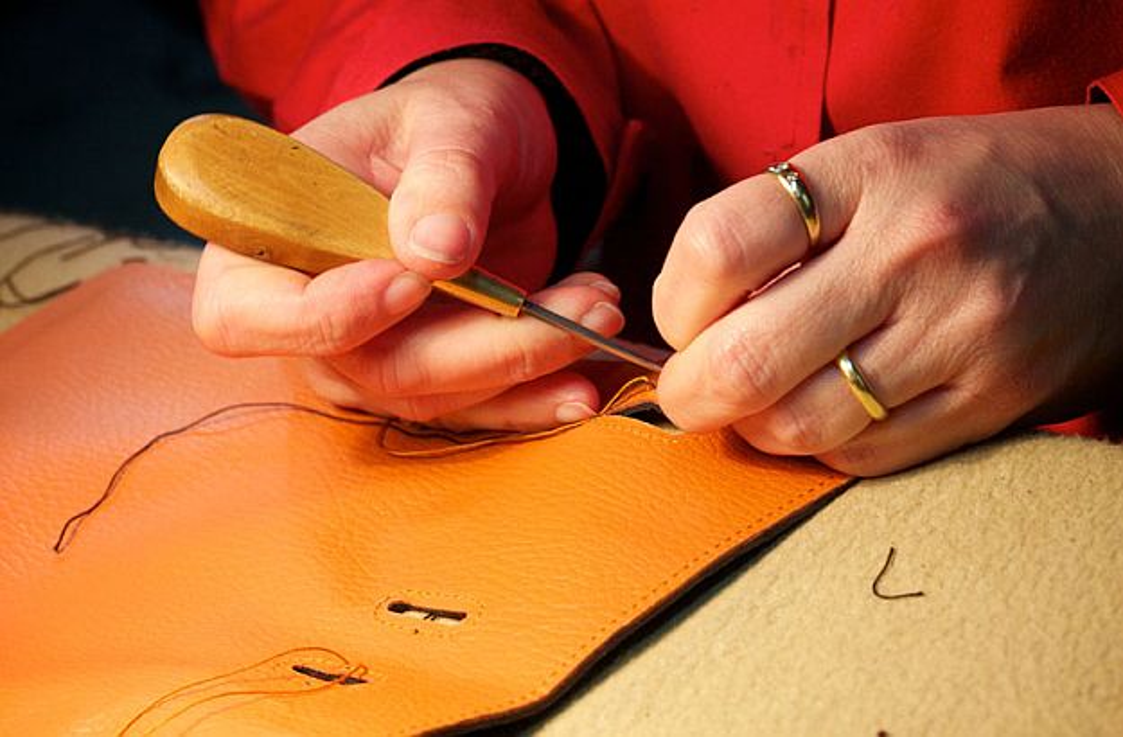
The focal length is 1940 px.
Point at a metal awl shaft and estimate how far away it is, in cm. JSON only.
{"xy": [590, 337], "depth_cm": 45.7}
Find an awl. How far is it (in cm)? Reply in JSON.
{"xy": [304, 213], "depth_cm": 45.4}
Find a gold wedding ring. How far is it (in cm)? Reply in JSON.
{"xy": [800, 200], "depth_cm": 41.0}
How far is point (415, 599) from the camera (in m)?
0.436
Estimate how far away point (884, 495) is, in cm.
43.1
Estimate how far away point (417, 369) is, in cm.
46.6
